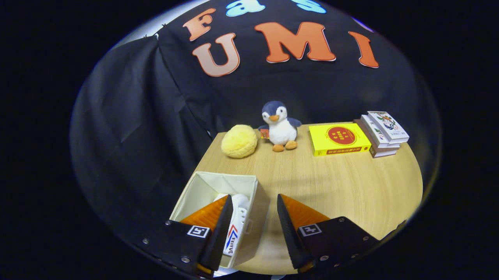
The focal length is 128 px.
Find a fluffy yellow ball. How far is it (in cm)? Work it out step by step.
Location: (238, 140)
Edges: (223, 137), (257, 145)
Span in the image = √((257 - 223)² + (145 - 137)²) = 35 px
Real span ≈ 14.8 cm
Depth = focal length × real span / span in the image = 128 × 14.8 / 35 = 54.1 cm
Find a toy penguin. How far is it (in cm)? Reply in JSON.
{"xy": [279, 126], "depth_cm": 50.2}
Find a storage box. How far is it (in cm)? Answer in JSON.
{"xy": [203, 183], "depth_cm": 34.2}
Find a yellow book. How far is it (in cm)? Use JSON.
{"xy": [338, 139], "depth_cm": 45.2}
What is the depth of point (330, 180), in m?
0.360
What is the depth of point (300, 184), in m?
0.391
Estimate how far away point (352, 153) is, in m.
0.412
